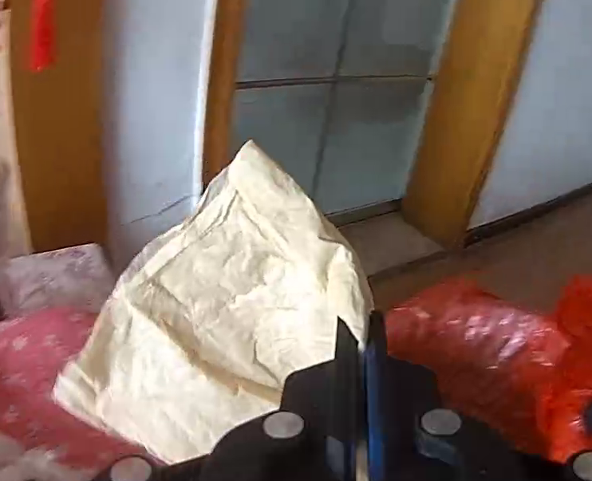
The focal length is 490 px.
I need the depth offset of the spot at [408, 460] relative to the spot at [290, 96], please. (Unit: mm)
-1296
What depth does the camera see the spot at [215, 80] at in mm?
857
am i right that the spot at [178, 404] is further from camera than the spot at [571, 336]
No
